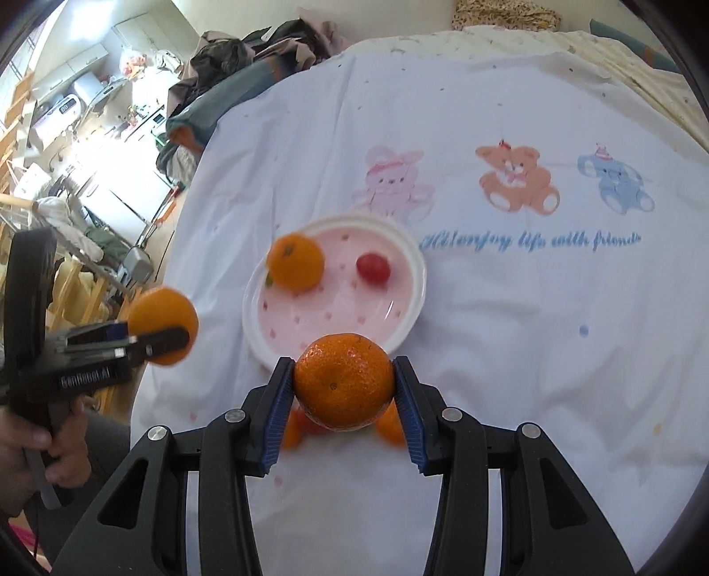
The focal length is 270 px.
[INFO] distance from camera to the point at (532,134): 11in
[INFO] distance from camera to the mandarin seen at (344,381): 4in
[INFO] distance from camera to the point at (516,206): 10in
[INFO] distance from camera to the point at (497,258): 9in
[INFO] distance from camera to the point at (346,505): 7in
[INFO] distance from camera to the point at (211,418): 10in
